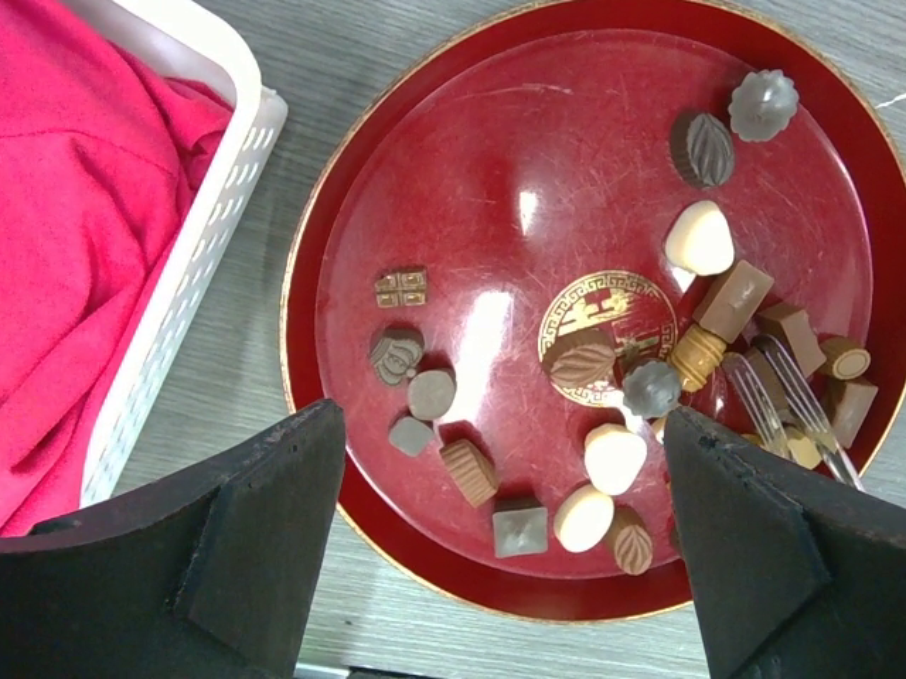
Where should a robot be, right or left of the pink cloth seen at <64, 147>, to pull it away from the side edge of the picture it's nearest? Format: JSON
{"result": "right"}
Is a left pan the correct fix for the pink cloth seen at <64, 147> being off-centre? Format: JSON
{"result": "yes"}
